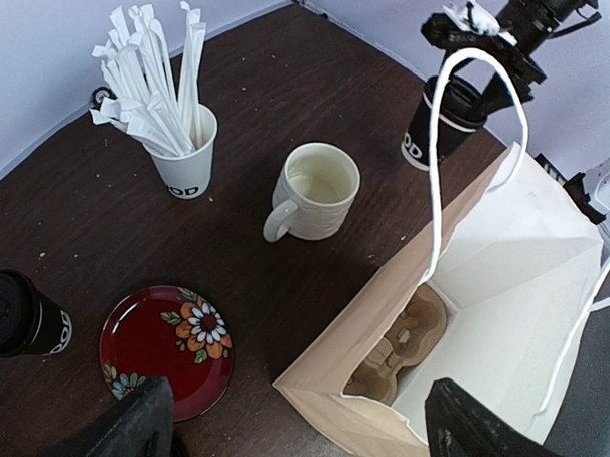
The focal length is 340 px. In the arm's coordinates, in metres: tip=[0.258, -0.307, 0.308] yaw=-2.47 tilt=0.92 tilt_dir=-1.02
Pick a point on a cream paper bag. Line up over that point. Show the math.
Cream paper bag: pixel (514, 278)
Going straight down, the gripper lands at: (259, 392)
Offset right in the picture ≈ 0.224 m
Offset up in the picture ≈ 0.089 m
Picture right, in the arm's axes = (cos(yaw), sin(yaw)) = (cos(-2.47), sin(-2.47)) = (-0.783, -0.622)
Picture up, in the arm's axes = (-sin(yaw), cos(yaw)) = (0.622, -0.783)
Move = offset right × picture right + offset up × picture up = 0.224 × (-0.783, -0.622) + 0.089 × (0.622, -0.783) = (-0.120, -0.209) m
New position = tip + move = (0.258, -0.307) + (-0.120, -0.209) = (0.138, -0.516) m
Length of the move = √((-0.120)² + (-0.209)²) = 0.241 m
Lined up already (within 0.02 m)? 0.241 ≥ 0.02, so no
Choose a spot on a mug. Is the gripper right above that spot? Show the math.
Mug: pixel (318, 185)
Going straight down, the gripper lands at: (259, 392)
Offset right in the picture ≈ 0.066 m
Offset up in the picture ≈ 0.267 m
Picture right, in the arm's axes = (cos(yaw), sin(yaw)) = (cos(-2.47), sin(-2.47)) = (-0.783, -0.622)
Picture up, in the arm's axes = (-sin(yaw), cos(yaw)) = (0.622, -0.783)
Move = offset right × picture right + offset up × picture up = 0.066 × (-0.783, -0.622) + 0.267 × (0.622, -0.783) = (0.114, -0.250) m
New position = tip + move = (0.258, -0.307) + (0.114, -0.250) = (0.372, -0.557) m
Length of the move = √(0.114² + (-0.250)²) = 0.275 m
Lined up (within 0.02 m)? 0.275 ≥ 0.02, so no
